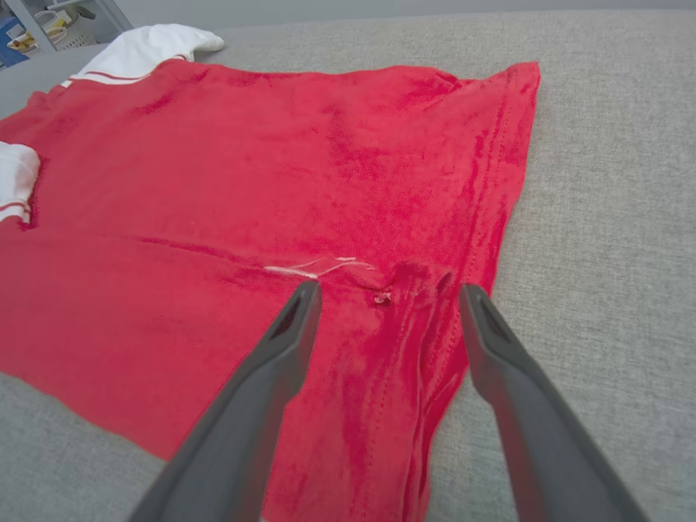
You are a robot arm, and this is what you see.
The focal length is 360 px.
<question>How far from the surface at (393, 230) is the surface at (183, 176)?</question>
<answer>approximately 14.5 centimeters</answer>
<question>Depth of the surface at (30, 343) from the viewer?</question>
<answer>approximately 20.1 centimeters</answer>
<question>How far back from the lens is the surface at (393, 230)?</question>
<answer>approximately 16.9 centimeters</answer>
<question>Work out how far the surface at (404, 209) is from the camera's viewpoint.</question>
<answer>approximately 17.2 centimeters</answer>
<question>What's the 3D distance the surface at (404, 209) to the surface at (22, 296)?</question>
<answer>approximately 22.7 centimeters</answer>
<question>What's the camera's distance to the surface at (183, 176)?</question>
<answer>approximately 23.1 centimeters</answer>
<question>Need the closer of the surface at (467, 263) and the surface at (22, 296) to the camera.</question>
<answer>the surface at (467, 263)</answer>
